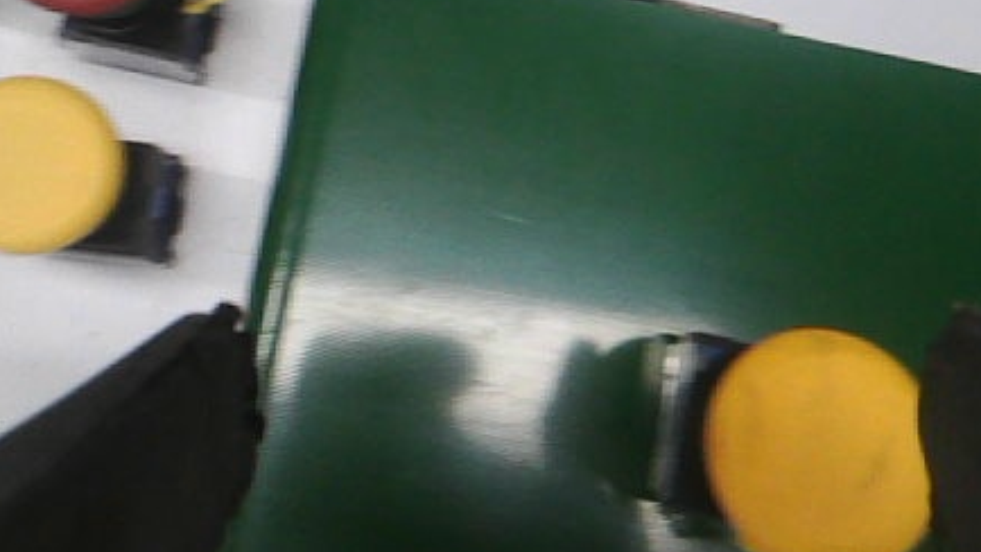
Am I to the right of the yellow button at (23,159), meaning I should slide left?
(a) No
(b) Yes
b
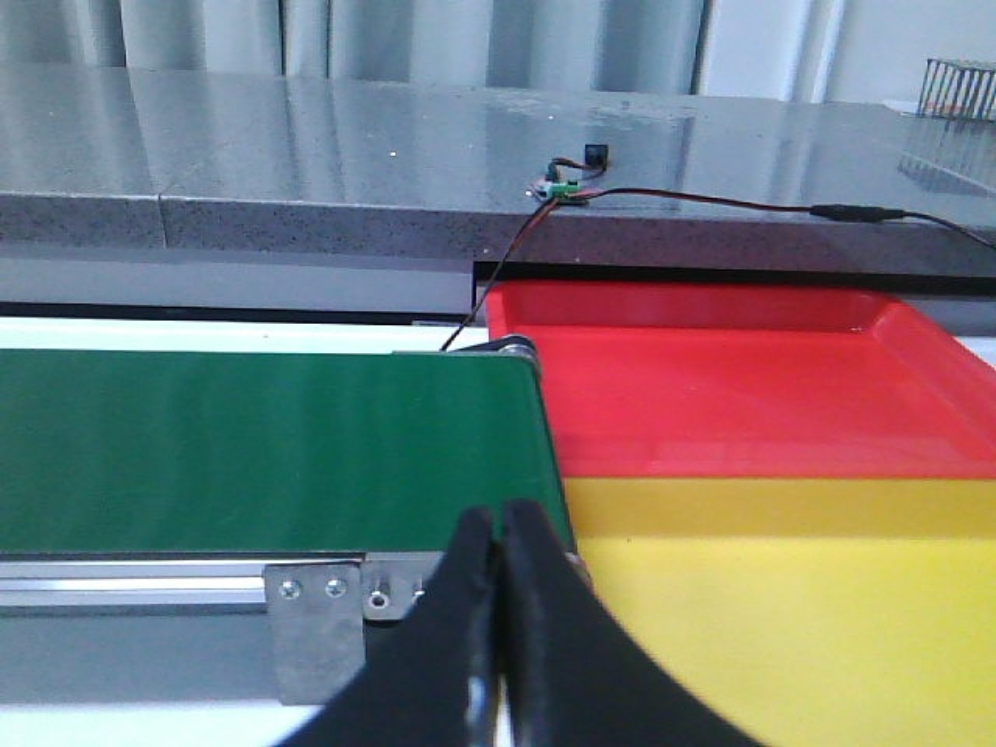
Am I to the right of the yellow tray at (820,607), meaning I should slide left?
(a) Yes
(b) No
b
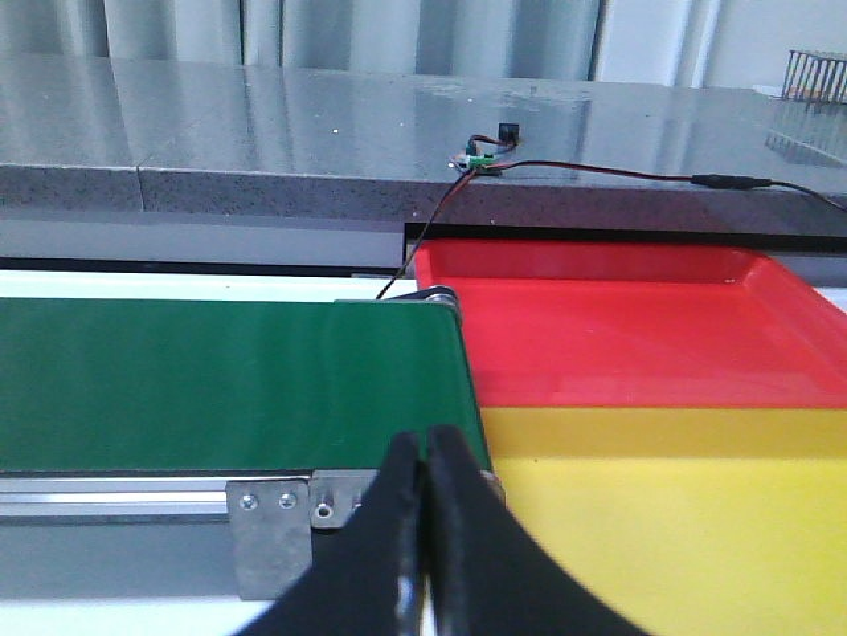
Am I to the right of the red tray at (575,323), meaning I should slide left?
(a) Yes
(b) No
b
